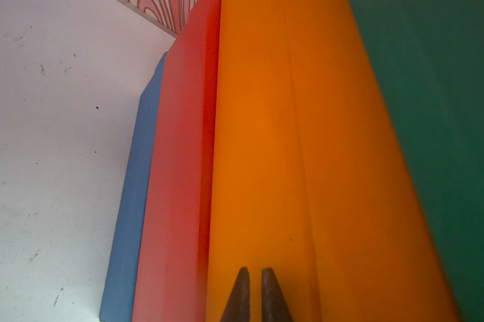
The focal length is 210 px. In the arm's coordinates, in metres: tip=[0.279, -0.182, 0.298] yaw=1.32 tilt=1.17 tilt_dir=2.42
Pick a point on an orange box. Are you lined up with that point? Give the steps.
Orange box: at (276, 139)
Where the gripper would land if lowered straight down: (185, 280)
Gap right in the picture ≈ 0.000 m
Gap up in the picture ≈ 0.064 m
Picture right, in the arm's axes = (cos(yaw), sin(yaw)) = (cos(1.32), sin(1.32)) = (0.248, 0.969)
Picture up, in the arm's axes = (-sin(yaw), cos(yaw)) = (-0.969, 0.248)
Move = gap right × picture right + gap up × picture up = 0.000 × (0.248, 0.969) + 0.064 × (-0.969, 0.248) = (-0.062, 0.016) m
New position = tip + move = (0.279, -0.182) + (-0.062, 0.016) = (0.217, -0.166) m
Distance to move = √((-0.062)² + 0.016²) = 0.064 m
Lined up (within 0.02 m)? 0.064 ≥ 0.02, so no
